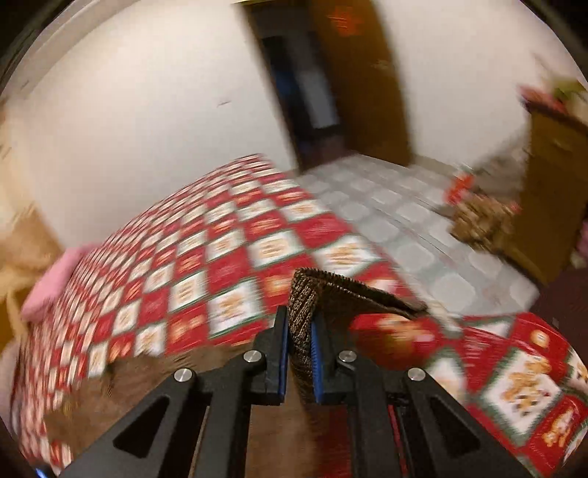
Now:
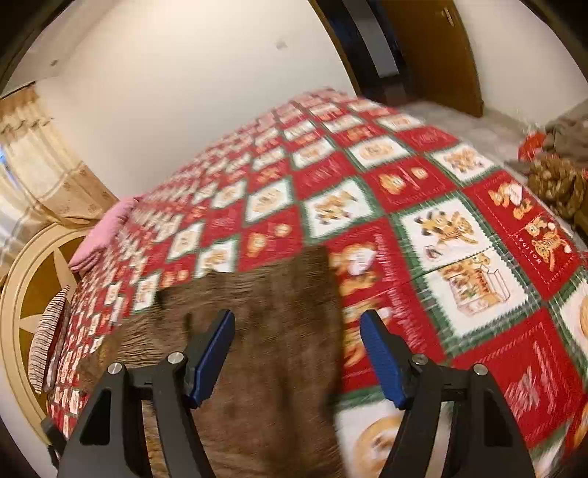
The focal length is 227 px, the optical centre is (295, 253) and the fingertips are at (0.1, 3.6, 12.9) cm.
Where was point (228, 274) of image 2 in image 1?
[157, 355]
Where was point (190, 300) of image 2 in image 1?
[132, 373]
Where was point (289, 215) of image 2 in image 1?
[200, 309]
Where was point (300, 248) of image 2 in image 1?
[206, 340]
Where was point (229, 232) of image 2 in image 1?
[158, 318]
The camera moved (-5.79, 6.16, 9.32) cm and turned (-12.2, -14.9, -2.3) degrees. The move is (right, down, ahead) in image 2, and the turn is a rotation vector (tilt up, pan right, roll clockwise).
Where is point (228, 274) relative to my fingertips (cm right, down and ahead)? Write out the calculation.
In image 1: (157, 355)
Lens distortion: too large to triangulate
Estimated depth ≈ 26.8 cm
Right of the camera ≈ -8.3 cm
Down from the camera ≈ 2.5 cm
From the fingertips = (right, down, depth) - fingertips = (-8.3, 2.5, 26.8) - (0.1, 3.6, 12.9) = (-8.4, -1.1, 13.9) cm
Between the fingers? no
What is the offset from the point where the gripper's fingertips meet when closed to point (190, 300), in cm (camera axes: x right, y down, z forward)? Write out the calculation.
In image 1: (132, 373)
Lens distortion: too large to triangulate
Estimated depth ≈ 26.9 cm
Right of the camera ≈ -13.9 cm
Down from the camera ≈ 6.1 cm
From the fingertips = (right, down, depth) - fingertips = (-13.9, 6.1, 26.9) - (0.1, 3.6, 12.9) = (-14.0, 2.5, 14.0) cm
Between the fingers? no
